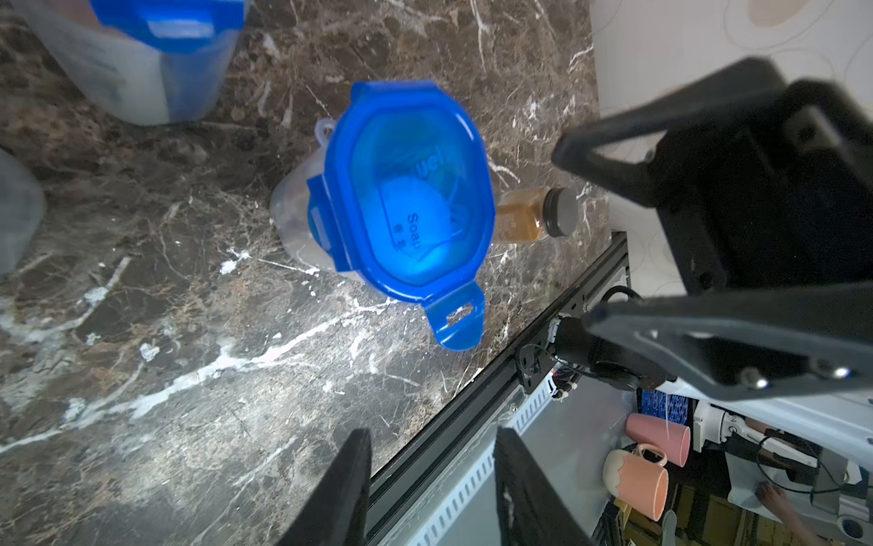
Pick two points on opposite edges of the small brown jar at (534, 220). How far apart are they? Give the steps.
True size ~ 4.7 cm
Edges: (531, 189), (537, 240)
Size in pixels = sqrt((537 - 531)**2 + (240 - 189)**2) = 51 px
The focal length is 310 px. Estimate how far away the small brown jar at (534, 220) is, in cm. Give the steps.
Depth = focal length * true size / size in pixels = 310 * 4.7 / 51 = 28.6 cm
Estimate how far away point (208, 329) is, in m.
0.203
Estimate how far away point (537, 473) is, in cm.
7.4
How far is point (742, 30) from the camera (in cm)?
43.2
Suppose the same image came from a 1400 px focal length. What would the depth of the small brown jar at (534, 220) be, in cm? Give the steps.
Depth = focal length * true size / size in pixels = 1400 * 4.7 / 51 = 129.0 cm
